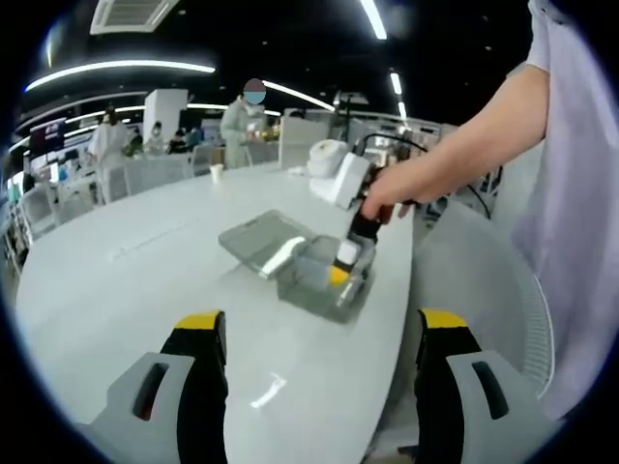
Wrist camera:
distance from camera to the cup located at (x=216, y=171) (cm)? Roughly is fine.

That's 98 centimeters.

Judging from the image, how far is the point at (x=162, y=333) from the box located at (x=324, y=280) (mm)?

About 261 millimeters apart.

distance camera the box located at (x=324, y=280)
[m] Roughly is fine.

Estimated at 0.31 meters.

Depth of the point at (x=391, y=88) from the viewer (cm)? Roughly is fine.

I'd say 396 centimeters.

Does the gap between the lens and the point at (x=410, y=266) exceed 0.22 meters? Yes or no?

yes

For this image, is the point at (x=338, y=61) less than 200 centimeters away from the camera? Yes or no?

no

